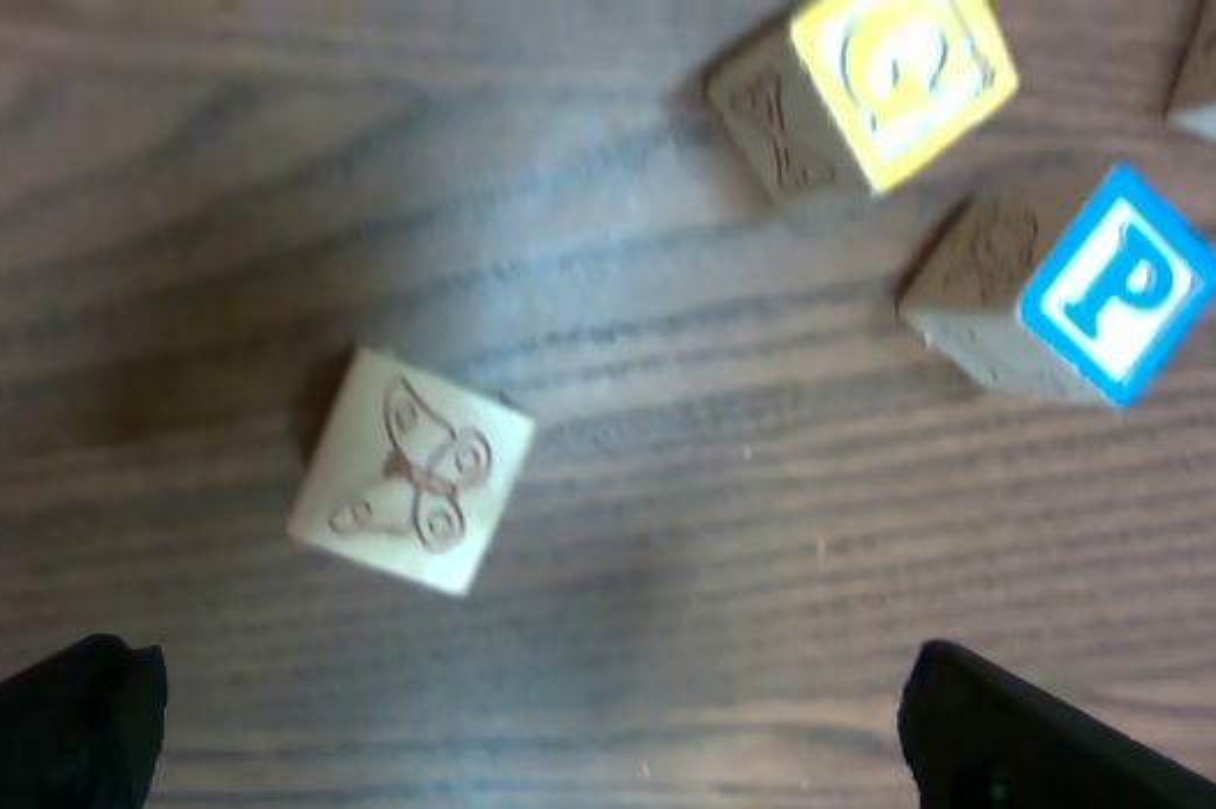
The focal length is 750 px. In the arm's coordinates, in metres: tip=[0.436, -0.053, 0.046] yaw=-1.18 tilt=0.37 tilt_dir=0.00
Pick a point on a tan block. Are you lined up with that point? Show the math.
Tan block: pixel (414, 470)
Where the gripper would land: (460, 558)
Offset right in the picture ≈ -0.010 m
Offset up in the picture ≈ 0.023 m
Picture right, in the arm's axes = (cos(yaw), sin(yaw)) = (cos(-1.18), sin(-1.18)) = (0.381, -0.925)
Picture up, in the arm's axes = (-sin(yaw), cos(yaw)) = (0.925, 0.381)
Move = offset right * picture right + offset up * picture up = -0.010 * (0.381, -0.925) + 0.023 * (0.925, 0.381) = (0.017, 0.018) m
Target = tip + move = (0.436, -0.053) + (0.017, 0.018) = (0.453, -0.035) m
Length of the move = sqrt(0.017^2 + 0.018^2) = 0.025 m
Lined up (within 0.02 m)? 0.025 >= 0.02, so no
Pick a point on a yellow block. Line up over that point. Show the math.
Yellow block: pixel (893, 84)
Where the gripper would land: (460, 558)
Offset right in the picture ≈ 0.063 m
Offset up in the picture ≈ 0.083 m
Picture right, in the arm's axes = (cos(yaw), sin(yaw)) = (cos(-1.18), sin(-1.18)) = (0.381, -0.925)
Picture up, in the arm's axes = (-sin(yaw), cos(yaw)) = (0.925, 0.381)
Move = offset right * picture right + offset up * picture up = 0.063 * (0.381, -0.925) + 0.083 * (0.925, 0.381) = (0.101, -0.027) m
Target = tip + move = (0.436, -0.053) + (0.101, -0.027) = (0.537, -0.080) m
Length of the move = sqrt(0.101^2 + (-0.027)^2) = 0.105 m
Lined up to begin with (within 0.02 m)? 0.105 >= 0.02, so no
